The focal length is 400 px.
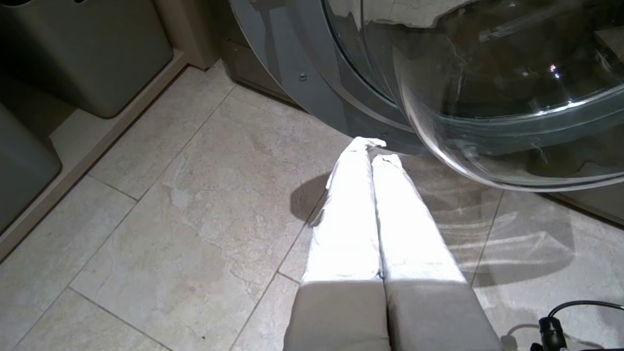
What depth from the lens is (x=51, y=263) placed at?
0.839 metres

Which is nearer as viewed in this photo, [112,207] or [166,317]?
[166,317]

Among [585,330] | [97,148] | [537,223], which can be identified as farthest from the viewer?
[97,148]

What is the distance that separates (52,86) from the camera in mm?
953

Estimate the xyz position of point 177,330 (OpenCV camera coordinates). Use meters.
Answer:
(-0.249, 0.289, 0.759)

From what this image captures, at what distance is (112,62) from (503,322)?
0.958 m

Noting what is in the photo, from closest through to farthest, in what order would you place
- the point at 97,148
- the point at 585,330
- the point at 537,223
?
the point at 585,330, the point at 537,223, the point at 97,148

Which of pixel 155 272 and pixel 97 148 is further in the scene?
pixel 97 148

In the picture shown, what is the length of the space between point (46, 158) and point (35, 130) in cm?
17.0

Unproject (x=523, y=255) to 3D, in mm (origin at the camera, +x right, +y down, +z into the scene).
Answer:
(422, 160, 782)

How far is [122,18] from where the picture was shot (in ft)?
2.886

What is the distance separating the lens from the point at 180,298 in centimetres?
78.8

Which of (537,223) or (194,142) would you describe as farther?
(194,142)

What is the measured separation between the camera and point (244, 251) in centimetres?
83.0

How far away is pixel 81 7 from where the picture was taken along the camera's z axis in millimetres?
790

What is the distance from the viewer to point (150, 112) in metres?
1.035

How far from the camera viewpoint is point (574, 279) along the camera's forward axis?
0.750 meters

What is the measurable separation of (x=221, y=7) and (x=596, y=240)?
2.990 feet

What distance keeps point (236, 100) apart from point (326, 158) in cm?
29.0

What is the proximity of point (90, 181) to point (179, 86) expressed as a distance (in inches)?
12.62

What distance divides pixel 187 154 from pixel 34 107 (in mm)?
393

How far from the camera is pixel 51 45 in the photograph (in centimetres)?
77.8

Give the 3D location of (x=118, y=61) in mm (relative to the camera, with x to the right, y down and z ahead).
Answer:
(-425, -250, 918)
